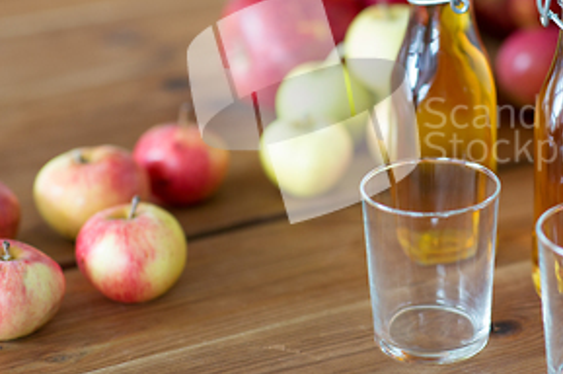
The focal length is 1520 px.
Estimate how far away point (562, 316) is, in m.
0.649
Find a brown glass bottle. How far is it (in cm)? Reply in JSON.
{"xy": [447, 69], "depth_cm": 76.6}
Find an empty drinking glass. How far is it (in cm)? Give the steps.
Location: (431, 256)
Edges: (429, 158), (431, 361)
Span in pixels = sqrt((431 - 429)**2 + (361 - 158)**2) = 203 px
Actual span ~ 9.3 cm
Distance = focal length * actual span / span in pixels = 1520 * 9.3 / 203 = 69.6 cm
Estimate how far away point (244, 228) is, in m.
0.810
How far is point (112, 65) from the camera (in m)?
1.015
